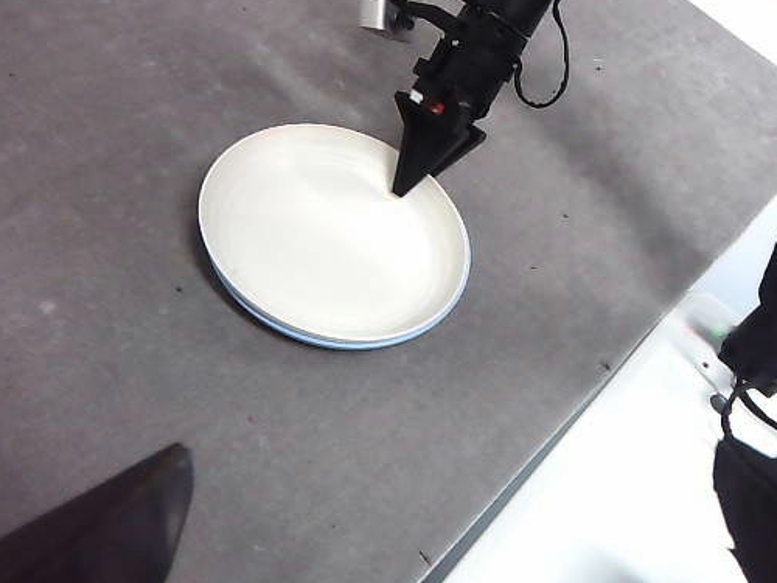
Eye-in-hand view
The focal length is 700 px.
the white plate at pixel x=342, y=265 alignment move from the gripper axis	88 mm left, then 100 mm down
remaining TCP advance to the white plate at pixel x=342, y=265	409 mm
